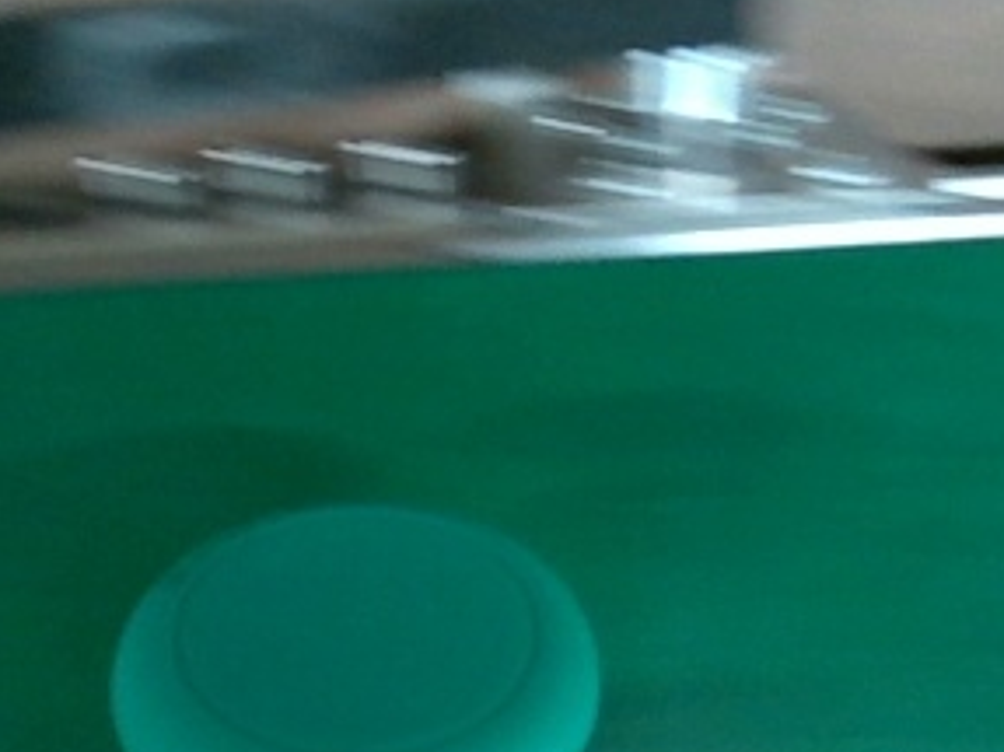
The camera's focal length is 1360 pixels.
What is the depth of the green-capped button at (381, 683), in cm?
11.3
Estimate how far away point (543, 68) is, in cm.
16.7
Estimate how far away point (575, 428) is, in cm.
15.8
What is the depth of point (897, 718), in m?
0.179
